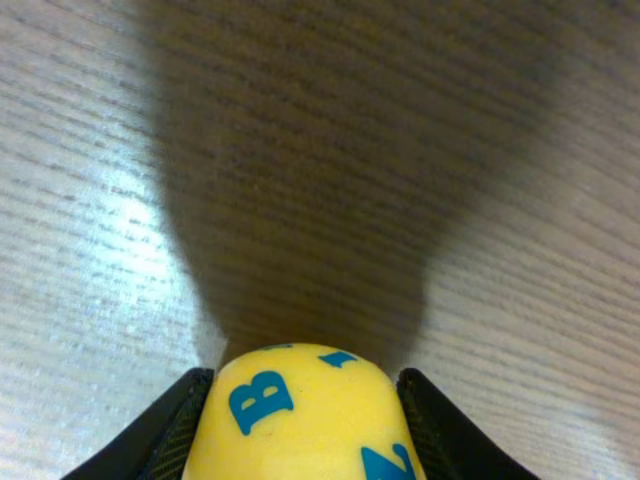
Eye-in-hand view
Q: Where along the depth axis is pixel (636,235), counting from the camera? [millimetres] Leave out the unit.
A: 106
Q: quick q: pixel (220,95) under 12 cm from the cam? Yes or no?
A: yes
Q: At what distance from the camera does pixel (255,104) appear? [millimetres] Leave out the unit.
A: 83
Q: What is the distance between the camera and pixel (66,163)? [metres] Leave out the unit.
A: 0.085
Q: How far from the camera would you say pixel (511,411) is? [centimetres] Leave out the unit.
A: 13.3
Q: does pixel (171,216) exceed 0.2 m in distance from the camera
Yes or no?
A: no
